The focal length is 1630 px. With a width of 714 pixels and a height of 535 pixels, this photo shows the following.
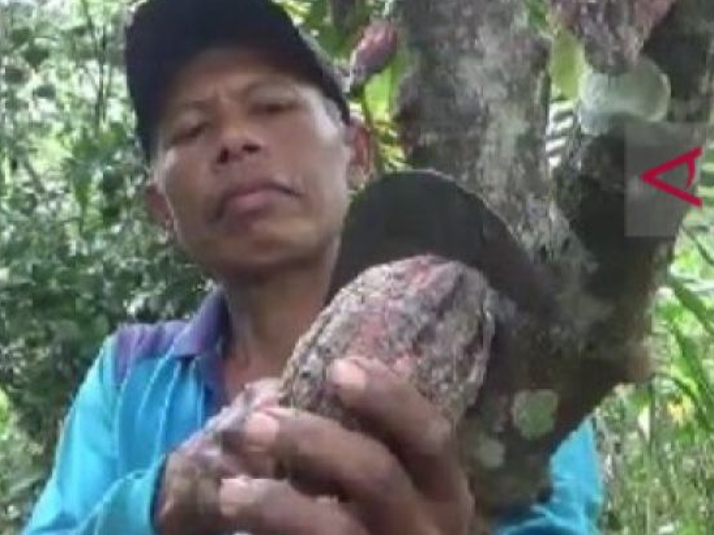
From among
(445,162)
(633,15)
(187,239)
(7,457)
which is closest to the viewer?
(633,15)

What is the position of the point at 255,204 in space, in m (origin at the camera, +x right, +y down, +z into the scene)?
(-0.07, -0.05, 1.17)

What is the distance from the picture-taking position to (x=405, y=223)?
0.60 meters

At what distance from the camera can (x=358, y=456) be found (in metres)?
0.53

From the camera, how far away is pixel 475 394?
59 cm

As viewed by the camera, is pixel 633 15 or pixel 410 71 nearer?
pixel 633 15

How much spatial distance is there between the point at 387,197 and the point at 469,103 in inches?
4.6

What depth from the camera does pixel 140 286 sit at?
2698mm

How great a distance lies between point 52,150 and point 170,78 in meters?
2.05

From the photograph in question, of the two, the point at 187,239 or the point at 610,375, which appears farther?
the point at 187,239

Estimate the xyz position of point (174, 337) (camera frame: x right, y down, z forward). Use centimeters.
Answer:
(-14, 5, 126)

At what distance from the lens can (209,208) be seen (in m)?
1.18

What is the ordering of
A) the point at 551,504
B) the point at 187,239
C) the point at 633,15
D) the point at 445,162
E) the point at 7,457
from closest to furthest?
the point at 633,15
the point at 445,162
the point at 551,504
the point at 187,239
the point at 7,457

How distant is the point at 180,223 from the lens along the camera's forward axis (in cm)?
120

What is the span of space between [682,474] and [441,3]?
135 inches

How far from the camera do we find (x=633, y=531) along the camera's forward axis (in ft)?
13.2

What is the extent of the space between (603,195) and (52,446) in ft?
8.10

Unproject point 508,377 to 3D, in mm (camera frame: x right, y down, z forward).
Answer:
(55, 40, 593)

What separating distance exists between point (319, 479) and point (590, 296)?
0.12 m

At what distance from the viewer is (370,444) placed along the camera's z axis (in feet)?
1.77

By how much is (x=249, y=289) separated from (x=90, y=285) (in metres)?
1.55

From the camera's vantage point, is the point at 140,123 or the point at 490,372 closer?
the point at 490,372

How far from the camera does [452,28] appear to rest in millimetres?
714
